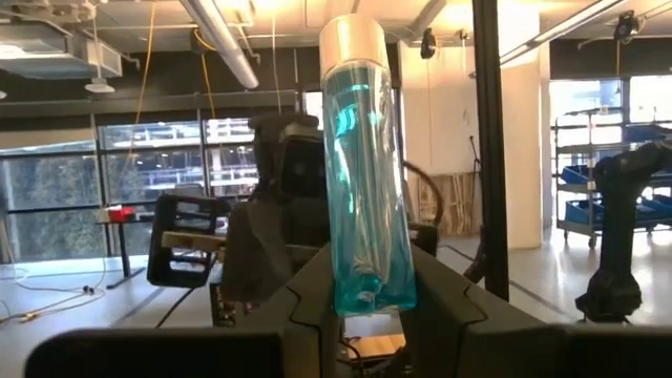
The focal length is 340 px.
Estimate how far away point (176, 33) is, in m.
4.338
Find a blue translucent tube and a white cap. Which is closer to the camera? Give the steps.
Blue translucent tube: pixel (374, 277), depth ~ 7.8 cm
White cap: pixel (351, 36), depth ~ 9.9 cm
Compare the depths: 7.8 < 9.9
Closer to the camera: blue translucent tube
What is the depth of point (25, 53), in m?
3.694
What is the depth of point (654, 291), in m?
3.021
